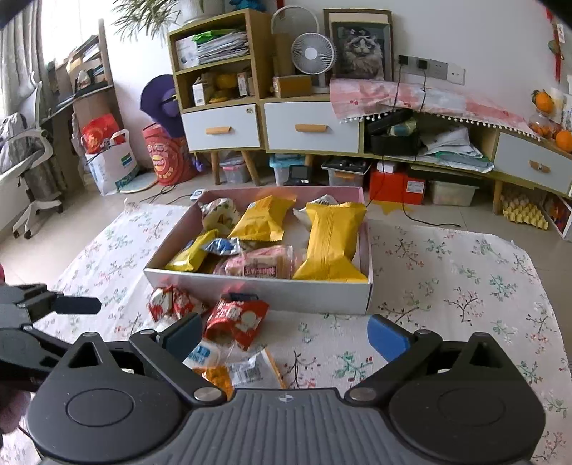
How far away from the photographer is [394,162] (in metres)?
0.94

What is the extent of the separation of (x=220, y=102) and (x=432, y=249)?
1.00 meters

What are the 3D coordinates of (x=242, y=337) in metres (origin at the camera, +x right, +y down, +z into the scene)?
(-0.041, 0.078, 0.234)

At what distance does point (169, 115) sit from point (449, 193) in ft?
4.28

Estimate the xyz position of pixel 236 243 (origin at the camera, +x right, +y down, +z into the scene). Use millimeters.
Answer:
(-59, -10, 302)

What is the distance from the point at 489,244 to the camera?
320 mm

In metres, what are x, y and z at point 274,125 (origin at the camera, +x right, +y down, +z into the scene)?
(-0.051, -0.489, 0.945)

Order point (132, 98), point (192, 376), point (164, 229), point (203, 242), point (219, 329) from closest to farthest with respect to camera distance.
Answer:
point (192, 376) → point (219, 329) → point (203, 242) → point (164, 229) → point (132, 98)

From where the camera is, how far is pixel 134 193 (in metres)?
1.34

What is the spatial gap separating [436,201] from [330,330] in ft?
3.17

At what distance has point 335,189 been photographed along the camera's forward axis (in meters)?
0.38

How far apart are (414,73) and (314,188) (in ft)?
3.10

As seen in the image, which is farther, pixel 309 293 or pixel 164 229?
pixel 164 229

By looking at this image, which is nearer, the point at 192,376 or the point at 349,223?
the point at 192,376

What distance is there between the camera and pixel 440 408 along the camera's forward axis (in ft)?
0.14

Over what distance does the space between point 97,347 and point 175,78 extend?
3.995ft

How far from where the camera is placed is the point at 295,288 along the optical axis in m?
0.24

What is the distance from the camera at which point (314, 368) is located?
218mm

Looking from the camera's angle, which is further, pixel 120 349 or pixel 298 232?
pixel 298 232

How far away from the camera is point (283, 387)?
203 mm

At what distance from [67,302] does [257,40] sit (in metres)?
1.03

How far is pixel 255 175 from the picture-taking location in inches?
45.86

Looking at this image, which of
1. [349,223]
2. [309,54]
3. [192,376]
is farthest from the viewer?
[309,54]
